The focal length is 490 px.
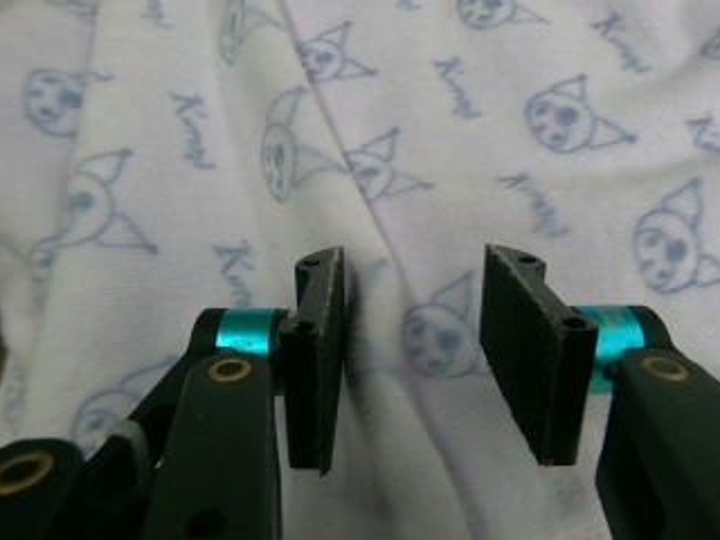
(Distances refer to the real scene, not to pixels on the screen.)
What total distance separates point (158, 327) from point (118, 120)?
74 mm

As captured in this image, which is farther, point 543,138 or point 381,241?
point 543,138

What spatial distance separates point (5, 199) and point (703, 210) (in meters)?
0.189

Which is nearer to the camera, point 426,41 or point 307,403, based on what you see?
point 307,403

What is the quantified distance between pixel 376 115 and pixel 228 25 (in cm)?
7.0

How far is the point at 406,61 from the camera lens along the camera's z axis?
15.5cm

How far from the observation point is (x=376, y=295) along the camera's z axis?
0.107 meters

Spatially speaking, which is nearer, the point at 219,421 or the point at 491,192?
the point at 219,421

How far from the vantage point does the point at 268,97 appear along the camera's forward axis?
148 mm

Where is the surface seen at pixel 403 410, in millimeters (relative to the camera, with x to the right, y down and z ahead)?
(9, 28, 96)

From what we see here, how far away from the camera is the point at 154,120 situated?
0.155 metres

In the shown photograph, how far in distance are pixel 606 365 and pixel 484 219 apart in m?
0.062

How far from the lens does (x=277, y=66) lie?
0.500 feet

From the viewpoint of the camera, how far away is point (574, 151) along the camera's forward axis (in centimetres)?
13.4

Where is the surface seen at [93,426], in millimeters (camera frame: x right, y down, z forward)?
(-56, 33, 103)

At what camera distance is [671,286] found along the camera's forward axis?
113 millimetres

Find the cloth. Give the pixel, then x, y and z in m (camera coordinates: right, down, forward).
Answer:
(518,169), at (0.044, -0.028, 0.135)

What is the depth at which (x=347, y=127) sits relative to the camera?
0.141 metres
